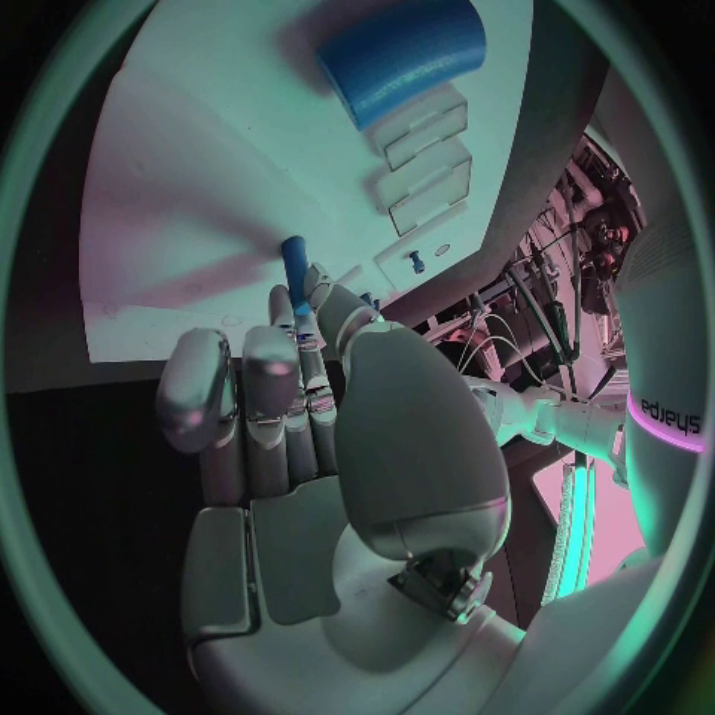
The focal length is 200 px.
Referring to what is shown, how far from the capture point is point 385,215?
0.505ft

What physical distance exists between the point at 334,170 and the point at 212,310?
5.53 inches

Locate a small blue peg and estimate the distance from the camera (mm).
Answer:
[292,255], 121 mm

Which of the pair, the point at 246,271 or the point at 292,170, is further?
the point at 246,271

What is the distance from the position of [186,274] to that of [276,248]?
68 mm

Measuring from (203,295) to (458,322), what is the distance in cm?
171.0

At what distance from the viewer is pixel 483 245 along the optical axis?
0.286 meters

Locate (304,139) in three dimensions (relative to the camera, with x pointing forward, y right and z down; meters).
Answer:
(0.077, -0.024, -0.088)

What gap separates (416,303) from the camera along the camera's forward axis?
448 mm

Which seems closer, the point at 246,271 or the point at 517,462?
the point at 246,271

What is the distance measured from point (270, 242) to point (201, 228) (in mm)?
49

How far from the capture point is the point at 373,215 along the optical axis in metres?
0.149

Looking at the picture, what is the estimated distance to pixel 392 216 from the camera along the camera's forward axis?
0.422ft

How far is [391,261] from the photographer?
215 millimetres

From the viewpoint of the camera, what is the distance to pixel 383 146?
0.089 metres

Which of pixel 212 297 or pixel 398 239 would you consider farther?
pixel 398 239

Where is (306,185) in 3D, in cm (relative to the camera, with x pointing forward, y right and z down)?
(10.2, -2.8, -8.3)

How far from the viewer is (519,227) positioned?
0.267 meters
